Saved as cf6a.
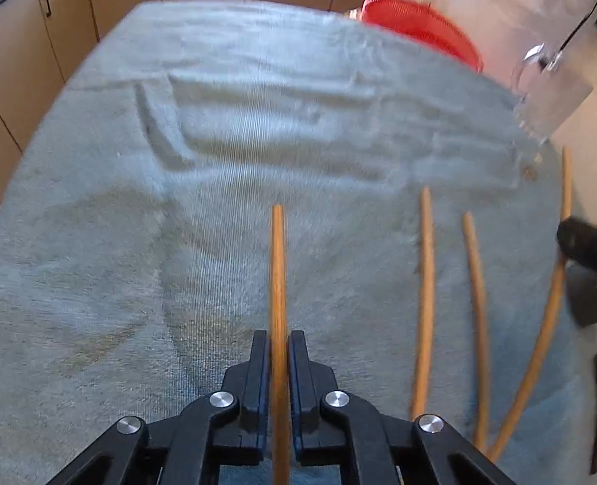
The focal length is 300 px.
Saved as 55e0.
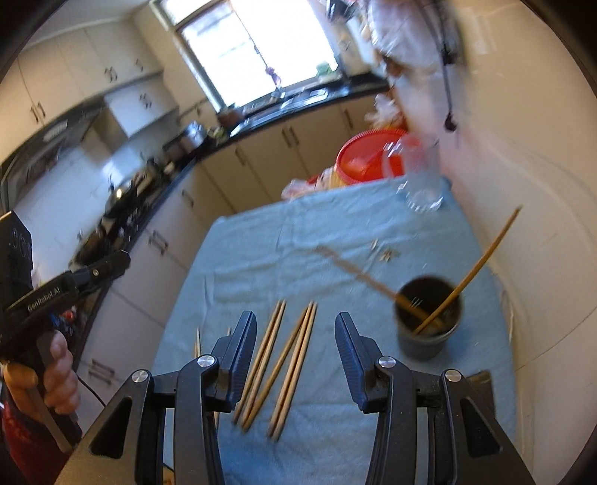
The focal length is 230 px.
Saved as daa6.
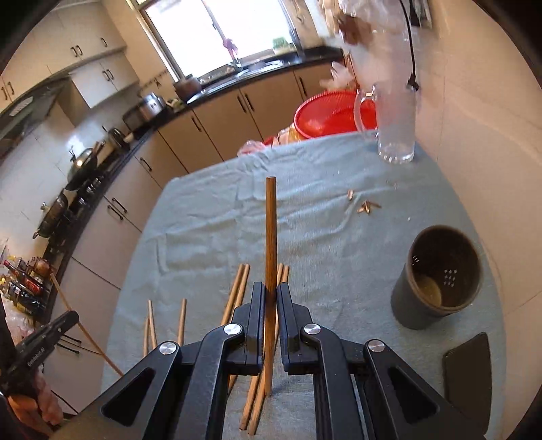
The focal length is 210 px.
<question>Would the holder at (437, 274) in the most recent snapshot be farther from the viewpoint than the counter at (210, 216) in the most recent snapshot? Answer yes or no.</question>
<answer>no</answer>
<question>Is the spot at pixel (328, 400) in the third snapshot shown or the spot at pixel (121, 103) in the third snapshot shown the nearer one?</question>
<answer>the spot at pixel (328, 400) in the third snapshot shown</answer>
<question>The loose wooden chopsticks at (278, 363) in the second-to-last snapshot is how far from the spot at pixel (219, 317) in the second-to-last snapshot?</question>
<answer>about 18.5 cm</answer>
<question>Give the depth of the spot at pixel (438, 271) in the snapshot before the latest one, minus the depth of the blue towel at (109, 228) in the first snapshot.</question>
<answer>17.7 cm</answer>
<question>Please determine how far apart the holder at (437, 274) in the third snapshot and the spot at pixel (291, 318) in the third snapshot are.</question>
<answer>about 22.0 cm</answer>
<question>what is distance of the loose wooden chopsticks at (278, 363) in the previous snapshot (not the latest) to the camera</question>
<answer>about 34.0 cm</answer>
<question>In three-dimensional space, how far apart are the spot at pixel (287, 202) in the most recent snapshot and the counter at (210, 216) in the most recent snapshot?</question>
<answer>about 16.3 cm</answer>
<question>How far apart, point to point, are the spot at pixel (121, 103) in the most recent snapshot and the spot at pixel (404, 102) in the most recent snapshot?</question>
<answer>about 239.2 cm</answer>
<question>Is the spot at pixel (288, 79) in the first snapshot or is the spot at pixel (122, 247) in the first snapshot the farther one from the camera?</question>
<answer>the spot at pixel (288, 79) in the first snapshot</answer>
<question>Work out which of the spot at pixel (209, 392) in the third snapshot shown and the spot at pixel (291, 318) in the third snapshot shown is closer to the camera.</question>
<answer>the spot at pixel (209, 392) in the third snapshot shown</answer>
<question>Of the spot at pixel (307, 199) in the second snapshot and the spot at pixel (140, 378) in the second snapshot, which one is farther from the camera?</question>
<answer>the spot at pixel (307, 199) in the second snapshot</answer>
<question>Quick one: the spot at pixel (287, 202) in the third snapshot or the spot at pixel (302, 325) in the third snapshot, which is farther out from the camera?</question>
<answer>the spot at pixel (287, 202) in the third snapshot</answer>
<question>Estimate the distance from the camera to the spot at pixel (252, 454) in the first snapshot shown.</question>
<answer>about 6.3 cm</answer>
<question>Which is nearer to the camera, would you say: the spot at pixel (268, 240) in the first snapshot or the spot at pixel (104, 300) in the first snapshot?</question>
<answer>the spot at pixel (104, 300) in the first snapshot</answer>
